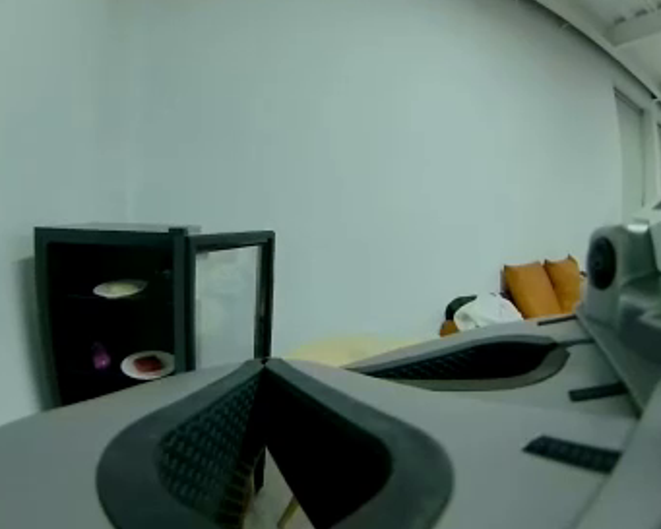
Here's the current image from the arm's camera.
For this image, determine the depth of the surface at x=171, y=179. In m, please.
1.09 m
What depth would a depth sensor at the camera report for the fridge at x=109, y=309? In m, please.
0.64 m
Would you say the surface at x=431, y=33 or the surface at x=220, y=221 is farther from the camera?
The surface at x=431, y=33
